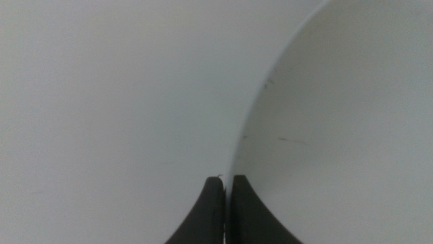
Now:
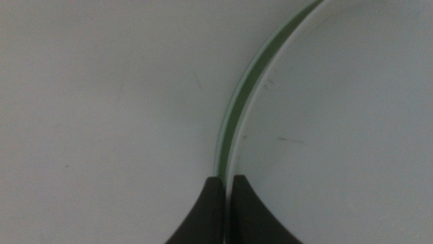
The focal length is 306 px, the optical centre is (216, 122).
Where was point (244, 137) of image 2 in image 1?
moved
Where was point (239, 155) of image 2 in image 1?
moved
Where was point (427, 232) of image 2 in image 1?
out of view
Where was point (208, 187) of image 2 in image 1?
on the gripper
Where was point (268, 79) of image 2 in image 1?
moved
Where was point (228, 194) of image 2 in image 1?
on the gripper
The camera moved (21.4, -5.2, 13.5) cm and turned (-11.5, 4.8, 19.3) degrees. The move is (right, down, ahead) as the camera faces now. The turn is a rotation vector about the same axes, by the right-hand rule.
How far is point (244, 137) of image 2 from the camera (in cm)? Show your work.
Same point in image 1: it moved, so can't triangulate
Estimated depth ~ 14.8 cm
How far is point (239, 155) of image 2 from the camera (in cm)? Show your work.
Same point in image 1: it moved, so can't triangulate
Estimated depth ~ 14.7 cm
